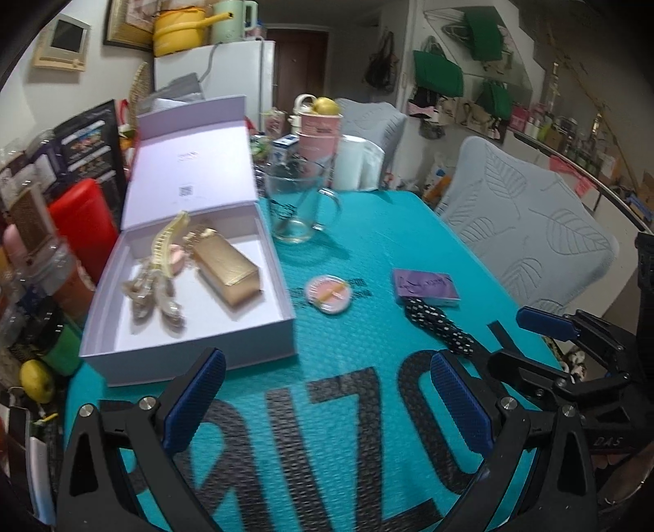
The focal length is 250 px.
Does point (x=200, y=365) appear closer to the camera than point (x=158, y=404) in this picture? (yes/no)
no

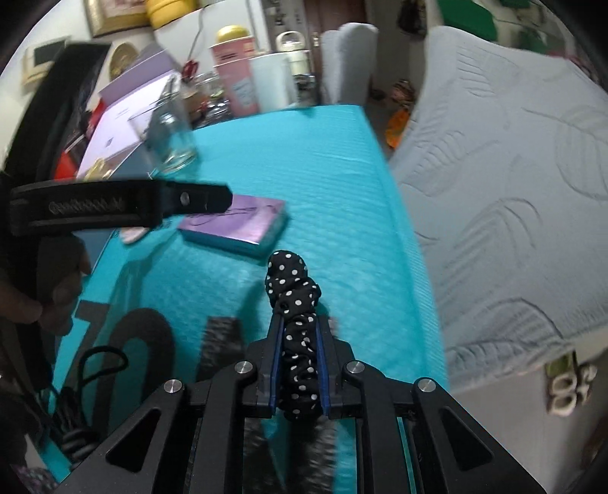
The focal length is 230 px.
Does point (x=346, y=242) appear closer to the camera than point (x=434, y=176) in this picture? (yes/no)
yes

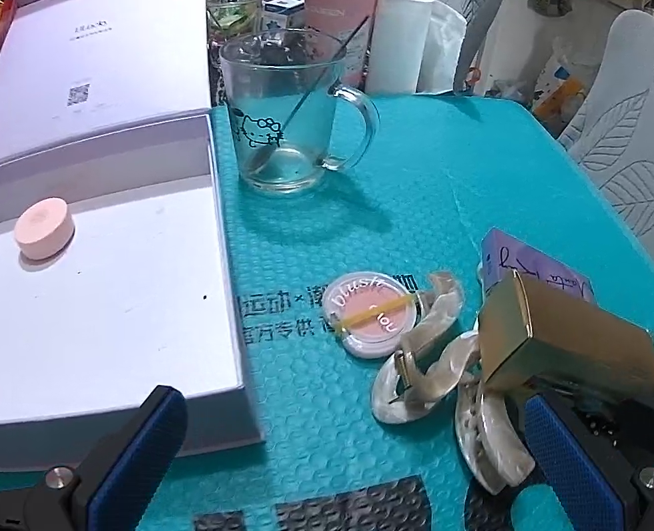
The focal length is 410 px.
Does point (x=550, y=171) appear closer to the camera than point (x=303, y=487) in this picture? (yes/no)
no

